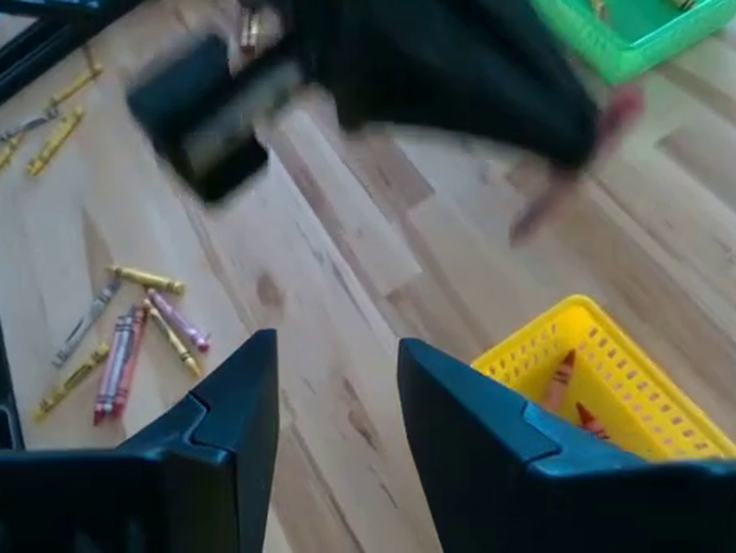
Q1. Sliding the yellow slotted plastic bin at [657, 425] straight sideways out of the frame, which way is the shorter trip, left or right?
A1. right

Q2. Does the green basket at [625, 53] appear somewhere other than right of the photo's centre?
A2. no

